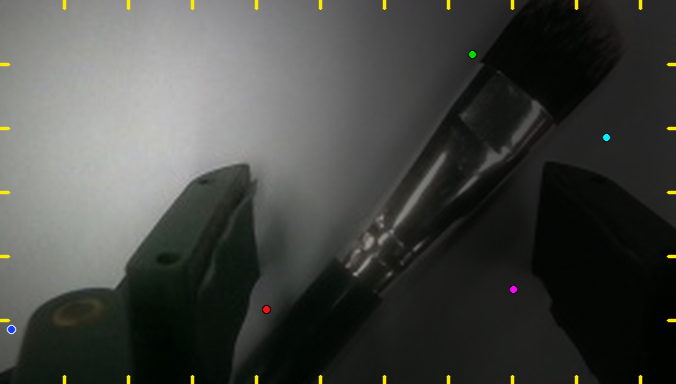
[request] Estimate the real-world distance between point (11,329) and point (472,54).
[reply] They're about 10.4 centimeters apart.
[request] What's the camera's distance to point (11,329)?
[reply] Its depth is about 10.5 centimeters.
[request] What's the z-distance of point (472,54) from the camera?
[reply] I'd say 10.8 centimeters.
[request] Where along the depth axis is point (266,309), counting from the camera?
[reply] 10.7 centimeters from the camera.
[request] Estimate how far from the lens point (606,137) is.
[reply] Around 10.9 centimeters.
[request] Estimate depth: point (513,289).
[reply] The depth is 10.8 centimeters.
